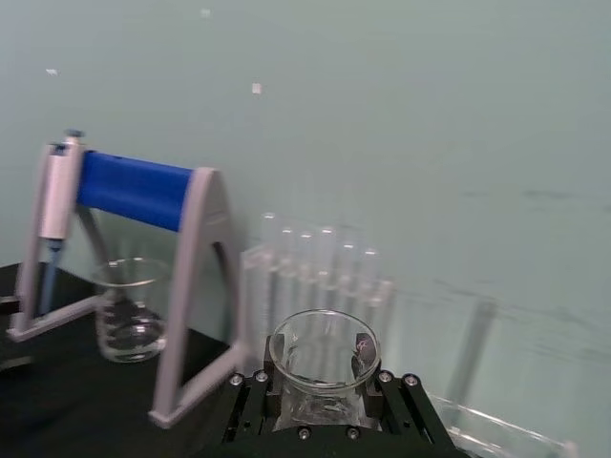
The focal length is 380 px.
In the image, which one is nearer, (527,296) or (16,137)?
(527,296)

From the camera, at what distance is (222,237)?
0.414m

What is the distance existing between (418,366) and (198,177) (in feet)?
1.013

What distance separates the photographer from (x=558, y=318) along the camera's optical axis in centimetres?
32.9

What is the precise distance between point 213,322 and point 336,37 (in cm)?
41.3

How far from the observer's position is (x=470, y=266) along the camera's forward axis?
356 millimetres

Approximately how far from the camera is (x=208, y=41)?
1.471ft

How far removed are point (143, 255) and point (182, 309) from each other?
26.7 cm

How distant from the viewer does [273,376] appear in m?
0.141

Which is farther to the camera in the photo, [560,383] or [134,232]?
[134,232]

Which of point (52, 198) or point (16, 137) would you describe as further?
point (16, 137)

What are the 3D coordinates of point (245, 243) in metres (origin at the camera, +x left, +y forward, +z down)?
(0.075, 0.492, 0.019)

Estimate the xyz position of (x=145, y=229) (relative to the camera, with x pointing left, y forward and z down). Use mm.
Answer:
(249, 592, 0)

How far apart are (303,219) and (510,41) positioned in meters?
0.259

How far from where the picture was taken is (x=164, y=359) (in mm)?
393

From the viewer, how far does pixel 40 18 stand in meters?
0.600

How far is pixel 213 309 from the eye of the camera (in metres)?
0.553

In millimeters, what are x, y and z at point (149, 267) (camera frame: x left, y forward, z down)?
(218, 531, 55)

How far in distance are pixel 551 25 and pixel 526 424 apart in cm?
35.7

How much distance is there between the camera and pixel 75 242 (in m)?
0.691

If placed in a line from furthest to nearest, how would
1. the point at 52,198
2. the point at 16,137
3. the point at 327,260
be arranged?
the point at 16,137 > the point at 52,198 > the point at 327,260

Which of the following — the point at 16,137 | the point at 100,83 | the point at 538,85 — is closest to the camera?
the point at 538,85

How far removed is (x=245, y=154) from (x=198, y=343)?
0.931 feet
